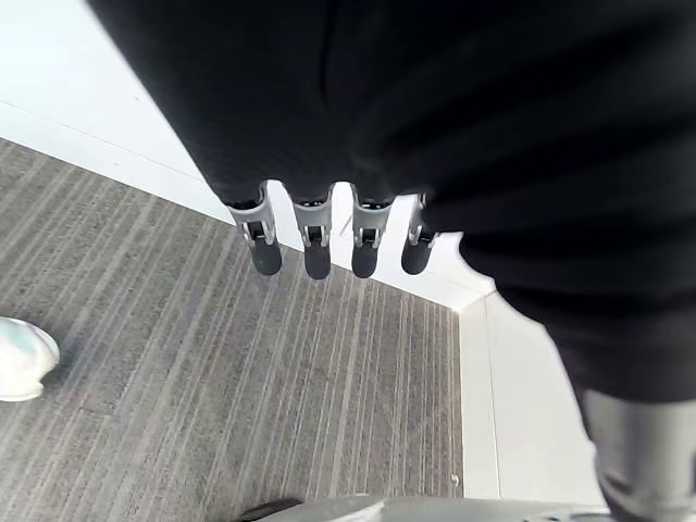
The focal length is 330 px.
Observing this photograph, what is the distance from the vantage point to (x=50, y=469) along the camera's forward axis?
41.7 centimetres

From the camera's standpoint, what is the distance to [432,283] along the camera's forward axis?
30.47 inches

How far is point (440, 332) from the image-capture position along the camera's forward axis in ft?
2.568

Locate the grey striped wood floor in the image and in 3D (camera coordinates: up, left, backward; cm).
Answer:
(164,360), at (-14.8, 31.2, -53.8)

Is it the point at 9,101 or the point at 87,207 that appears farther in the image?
the point at 87,207

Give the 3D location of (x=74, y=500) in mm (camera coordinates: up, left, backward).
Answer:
(-295, 360, -415)

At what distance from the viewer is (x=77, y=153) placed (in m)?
0.572

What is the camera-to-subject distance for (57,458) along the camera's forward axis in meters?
0.425

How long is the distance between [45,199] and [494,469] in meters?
0.920

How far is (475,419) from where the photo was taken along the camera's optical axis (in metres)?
0.667

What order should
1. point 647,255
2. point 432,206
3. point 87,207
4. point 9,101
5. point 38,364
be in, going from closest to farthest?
point 647,255, point 432,206, point 38,364, point 9,101, point 87,207

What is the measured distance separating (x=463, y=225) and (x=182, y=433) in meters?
0.580

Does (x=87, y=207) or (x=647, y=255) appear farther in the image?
(x=87, y=207)

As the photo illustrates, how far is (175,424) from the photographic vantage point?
504mm

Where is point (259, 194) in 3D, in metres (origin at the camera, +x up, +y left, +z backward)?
(0.025, 0.032, -0.107)

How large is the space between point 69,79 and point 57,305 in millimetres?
327

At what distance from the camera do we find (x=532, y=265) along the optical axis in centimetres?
6.5

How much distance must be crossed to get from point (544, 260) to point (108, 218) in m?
0.738
